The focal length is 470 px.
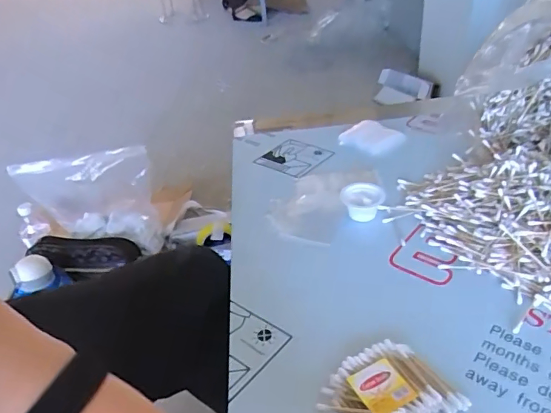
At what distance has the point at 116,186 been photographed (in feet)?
3.635

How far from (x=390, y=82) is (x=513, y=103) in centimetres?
149.2

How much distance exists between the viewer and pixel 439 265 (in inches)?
19.50

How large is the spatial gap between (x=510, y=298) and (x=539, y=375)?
85mm

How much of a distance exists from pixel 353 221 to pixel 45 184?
0.844 meters

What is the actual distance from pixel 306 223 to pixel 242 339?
184 millimetres

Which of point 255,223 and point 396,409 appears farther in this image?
point 255,223

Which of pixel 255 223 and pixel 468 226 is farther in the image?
pixel 255 223

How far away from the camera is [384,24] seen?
2.712 metres

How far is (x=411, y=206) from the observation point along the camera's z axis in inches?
22.29

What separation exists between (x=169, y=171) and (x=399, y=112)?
35.27 inches

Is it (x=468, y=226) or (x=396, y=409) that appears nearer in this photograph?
(x=396, y=409)

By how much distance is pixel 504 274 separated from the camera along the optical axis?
45.9 centimetres

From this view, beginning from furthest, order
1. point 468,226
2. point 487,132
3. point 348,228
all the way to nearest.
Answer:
point 487,132 → point 348,228 → point 468,226

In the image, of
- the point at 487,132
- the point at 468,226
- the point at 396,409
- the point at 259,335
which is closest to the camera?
the point at 396,409

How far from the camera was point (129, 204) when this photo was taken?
1141 millimetres

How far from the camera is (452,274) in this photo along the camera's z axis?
48.3 cm

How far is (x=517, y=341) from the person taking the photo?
1.328ft

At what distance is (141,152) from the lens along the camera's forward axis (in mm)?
1034

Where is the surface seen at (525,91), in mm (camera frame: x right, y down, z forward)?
(333, -153, 599)

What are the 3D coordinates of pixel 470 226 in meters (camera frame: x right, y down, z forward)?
(0.217, 0.022, 0.508)

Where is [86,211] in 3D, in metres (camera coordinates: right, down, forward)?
(-0.454, 0.012, 1.173)

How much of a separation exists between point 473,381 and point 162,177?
127.0cm
